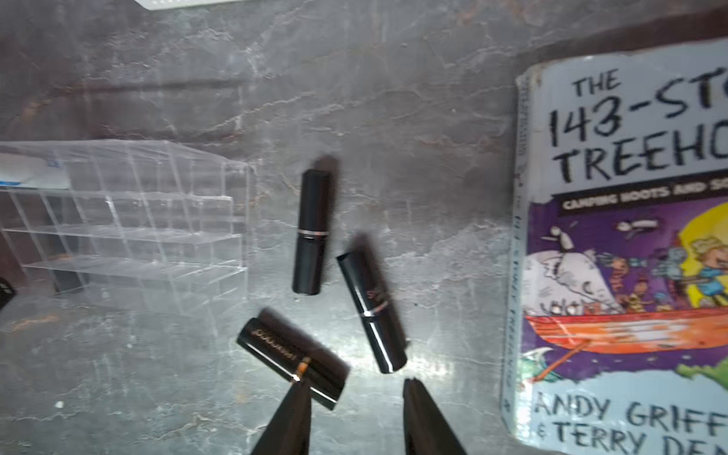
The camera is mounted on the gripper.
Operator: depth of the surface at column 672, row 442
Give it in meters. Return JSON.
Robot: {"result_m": 0.151}
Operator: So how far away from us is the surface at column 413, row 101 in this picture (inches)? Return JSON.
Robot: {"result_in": 7.5}
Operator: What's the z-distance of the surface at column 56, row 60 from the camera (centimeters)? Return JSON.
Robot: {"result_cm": 23.1}
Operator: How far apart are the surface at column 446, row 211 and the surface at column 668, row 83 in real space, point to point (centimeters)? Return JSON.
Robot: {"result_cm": 11.3}
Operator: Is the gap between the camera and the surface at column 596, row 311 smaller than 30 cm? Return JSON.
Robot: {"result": true}
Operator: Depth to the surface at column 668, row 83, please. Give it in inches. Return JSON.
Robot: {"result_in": 5.6}
